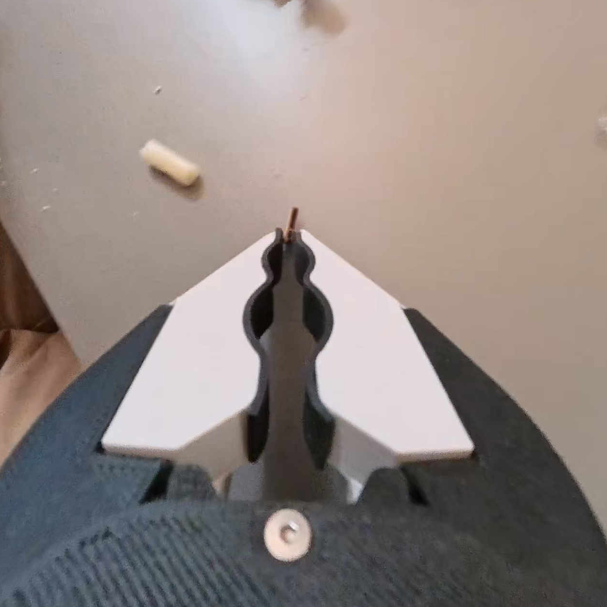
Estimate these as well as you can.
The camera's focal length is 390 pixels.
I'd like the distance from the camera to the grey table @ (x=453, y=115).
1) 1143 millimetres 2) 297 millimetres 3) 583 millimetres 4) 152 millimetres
4) 152 millimetres
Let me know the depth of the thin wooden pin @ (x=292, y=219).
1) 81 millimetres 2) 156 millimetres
2) 156 millimetres
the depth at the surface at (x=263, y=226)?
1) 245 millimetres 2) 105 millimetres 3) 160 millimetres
3) 160 millimetres
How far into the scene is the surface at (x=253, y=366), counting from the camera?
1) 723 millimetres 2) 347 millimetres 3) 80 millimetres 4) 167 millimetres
3) 80 millimetres
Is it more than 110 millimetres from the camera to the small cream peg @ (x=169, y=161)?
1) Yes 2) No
1) Yes
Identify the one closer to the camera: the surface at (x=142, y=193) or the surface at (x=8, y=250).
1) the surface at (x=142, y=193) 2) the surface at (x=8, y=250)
1) the surface at (x=142, y=193)
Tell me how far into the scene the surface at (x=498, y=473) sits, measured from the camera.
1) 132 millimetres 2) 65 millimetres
2) 65 millimetres
